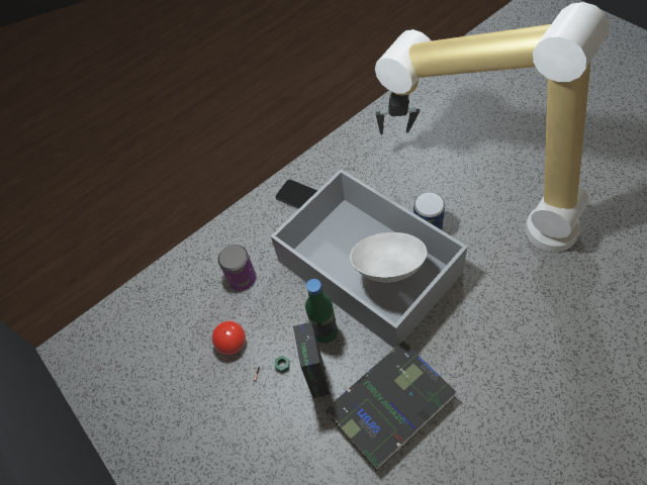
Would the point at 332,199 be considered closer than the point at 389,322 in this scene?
No

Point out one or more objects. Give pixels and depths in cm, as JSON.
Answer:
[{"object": "book", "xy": [390, 404], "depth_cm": 124.7}, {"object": "bottle", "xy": [320, 312], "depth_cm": 125.1}, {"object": "bowl", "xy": [388, 257], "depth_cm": 140.7}, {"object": "box", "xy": [310, 360], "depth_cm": 114.9}]

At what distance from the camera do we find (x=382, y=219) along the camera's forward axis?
1.517m

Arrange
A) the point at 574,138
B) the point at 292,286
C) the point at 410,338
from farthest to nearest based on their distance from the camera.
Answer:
the point at 292,286 > the point at 410,338 > the point at 574,138

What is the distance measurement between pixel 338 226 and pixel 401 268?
25.1 centimetres

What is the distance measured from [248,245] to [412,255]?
1.453ft

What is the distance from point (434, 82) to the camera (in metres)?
1.797

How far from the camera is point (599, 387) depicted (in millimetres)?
1259

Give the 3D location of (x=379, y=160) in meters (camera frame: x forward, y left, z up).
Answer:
(1.656, -0.157, 0.232)

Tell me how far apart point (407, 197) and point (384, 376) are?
515 mm

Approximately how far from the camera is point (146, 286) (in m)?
1.511

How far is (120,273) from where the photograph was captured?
7.838 ft

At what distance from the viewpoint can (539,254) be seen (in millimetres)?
1444

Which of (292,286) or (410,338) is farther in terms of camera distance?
(292,286)

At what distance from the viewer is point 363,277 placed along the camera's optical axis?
4.777 feet

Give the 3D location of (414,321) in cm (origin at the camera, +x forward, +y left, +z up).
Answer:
(134.1, -20.7, -18.1)

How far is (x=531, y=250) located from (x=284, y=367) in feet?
2.177

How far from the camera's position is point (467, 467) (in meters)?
1.199
